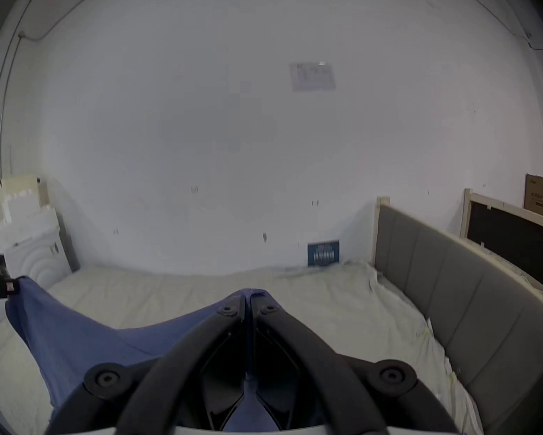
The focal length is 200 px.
When the point at (337, 129) and the point at (234, 318) are compared by camera distance, the farther is the point at (337, 129).
The straight-line distance between the point at (337, 129) and the point at (296, 139) is 0.216 m.
The distance from the camera to the point at (296, 139) is 0.906 m.
The point at (192, 272) sits 1.089 m from the camera.
